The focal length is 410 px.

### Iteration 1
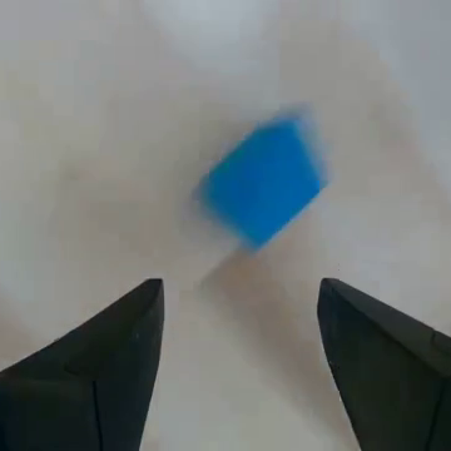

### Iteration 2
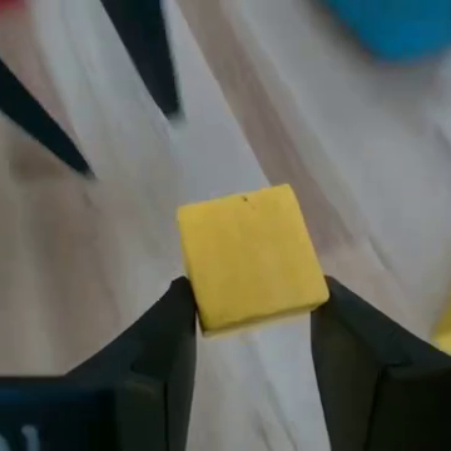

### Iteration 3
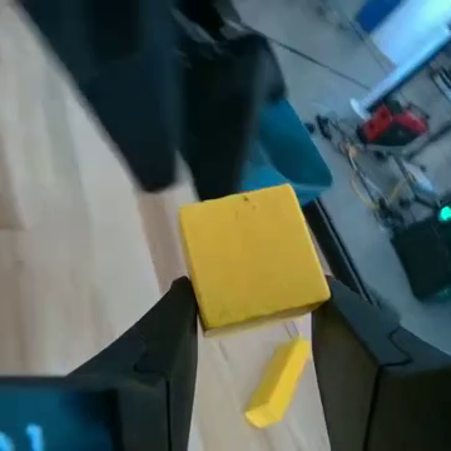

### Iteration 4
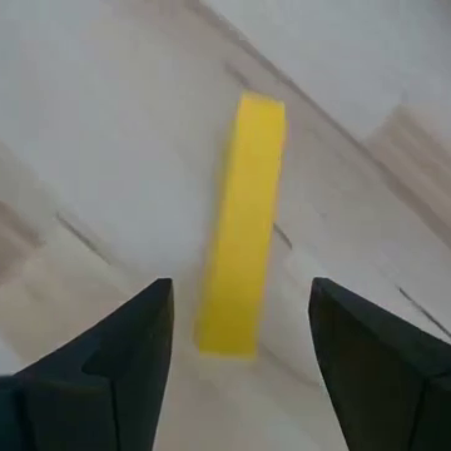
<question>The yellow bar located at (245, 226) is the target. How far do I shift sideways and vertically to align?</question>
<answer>0.0 centimeters to the right, 1.7 centimeters up.</answer>
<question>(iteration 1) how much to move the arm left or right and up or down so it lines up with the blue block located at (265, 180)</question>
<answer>0.7 centimeters to the right, 2.6 centimeters up.</answer>
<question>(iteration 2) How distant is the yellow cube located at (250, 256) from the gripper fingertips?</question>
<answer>1.8 centimeters.</answer>
